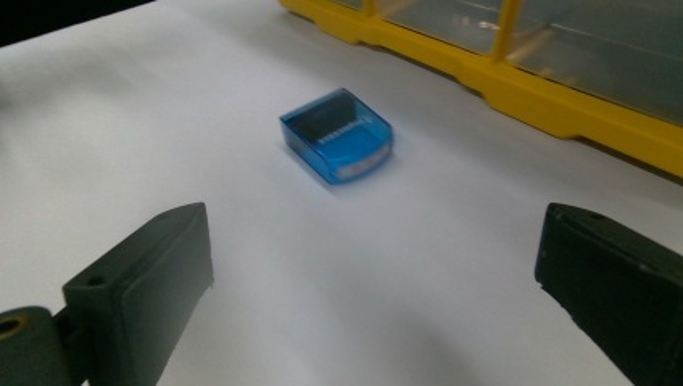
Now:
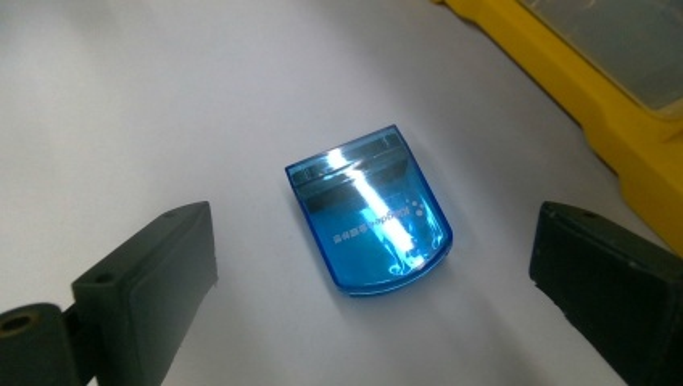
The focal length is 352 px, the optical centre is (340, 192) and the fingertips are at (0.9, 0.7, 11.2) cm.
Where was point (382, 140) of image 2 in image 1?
[338, 96]
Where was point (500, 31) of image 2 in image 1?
[395, 44]
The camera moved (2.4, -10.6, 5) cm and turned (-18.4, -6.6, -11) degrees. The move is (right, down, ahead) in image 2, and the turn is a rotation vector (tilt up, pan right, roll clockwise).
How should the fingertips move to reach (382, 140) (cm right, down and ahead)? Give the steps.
In image 1: (338, 96)
Lens distortion: small
Corrected for the turn = (338, 96) rotated by (18.4, 6.6, 11) degrees = (415, -37)
Parallax in y = -37 − 140 = -177 px
Pixels from centre = -37 − 192 = -229 px
Depth = (focal length × move down − pixels from centre × move ahead) ÷ parallax = (352 × (-10.6) − (-229) × 5) ÷ (-177) = (-3731.2 − (-1145)) ÷ (-177) = -2586.2 ÷ (-177) = 14.6 cm
Right of the camera = (x − centre x) × depth ÷ focal length = (382 − 340) × 14.6 ÷ 352 = 1.7 cm
Down from the camera = (y − centre y) × depth ÷ focal length = (140 − 192) × 14.6 ÷ 352 = -2.2 cm
From the fingertips = (right, down, depth) − fingertips = (1.7, -2.2, 14.6) − (0.9, 0.7, 11.2) = (0.8, -2.9, 3.4) cm
Between the fingers? no
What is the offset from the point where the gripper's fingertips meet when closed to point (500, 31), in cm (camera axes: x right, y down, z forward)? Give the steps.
In image 1: (395, 44)
Lens distortion: small
Corrected for the turn = (395, 44) rotated by (18.4, 6.6, 11) degrees = (502, -101)
Parallax in y = -101 − 31 = -132 px
Pixels from centre = -101 − 192 = -293 px
Depth = (focal length × move down − pixels from centre × move ahead) ÷ parallax = (352 × (-10.6) − (-293) × 5) ÷ (-132) = (-3731.2 − (-1465)) ÷ (-132) = -2266.2 ÷ (-132) = 17.2 cm
Right of the camera ≈ 7.9 cm
Down from the camera ≈ -8.0 cm
From the fingertips = (right, down, depth) − fingertips = (7.9, -8.0, 17.2) − (0.9, 0.7, 11.2) = (7.0, -8.7, 6.0) cm
Between the fingers? no
